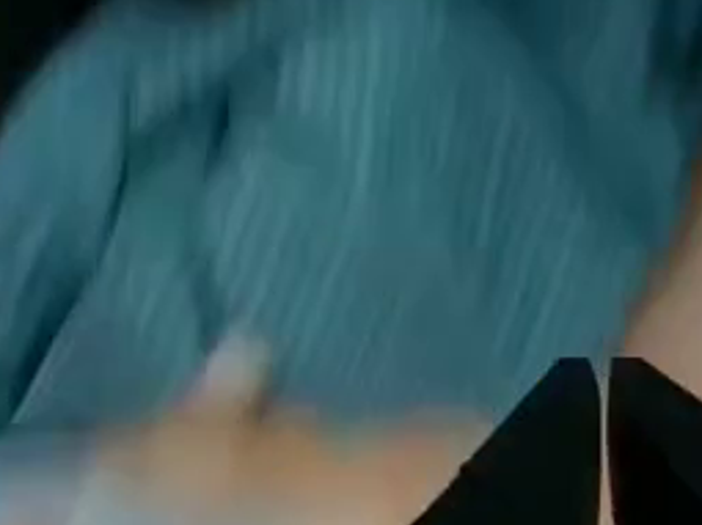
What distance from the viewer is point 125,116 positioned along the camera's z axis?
1.039ft

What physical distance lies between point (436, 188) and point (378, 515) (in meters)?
0.12

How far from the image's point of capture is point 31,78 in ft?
1.07

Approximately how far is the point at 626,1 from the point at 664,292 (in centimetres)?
9.5

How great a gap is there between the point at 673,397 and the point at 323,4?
0.668 ft

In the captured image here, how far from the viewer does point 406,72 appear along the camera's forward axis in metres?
0.26

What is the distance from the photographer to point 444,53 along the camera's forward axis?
0.26 metres

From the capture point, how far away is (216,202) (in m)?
0.27

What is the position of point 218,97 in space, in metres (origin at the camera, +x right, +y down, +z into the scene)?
(-0.038, -0.050, 0.283)

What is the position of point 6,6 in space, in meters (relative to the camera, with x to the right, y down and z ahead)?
(-0.114, -0.088, 0.333)

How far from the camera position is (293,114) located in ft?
0.87

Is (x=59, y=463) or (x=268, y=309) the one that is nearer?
(x=268, y=309)

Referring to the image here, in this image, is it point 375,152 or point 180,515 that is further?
point 180,515

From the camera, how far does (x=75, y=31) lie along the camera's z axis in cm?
33.2

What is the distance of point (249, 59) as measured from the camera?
27.6 centimetres

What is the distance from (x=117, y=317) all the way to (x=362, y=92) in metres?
0.10

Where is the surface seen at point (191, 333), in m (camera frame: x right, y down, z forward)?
(-0.046, 0.021, 0.281)

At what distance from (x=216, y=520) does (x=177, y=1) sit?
18.1cm

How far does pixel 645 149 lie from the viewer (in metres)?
0.27

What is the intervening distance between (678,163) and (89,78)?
19.9 centimetres
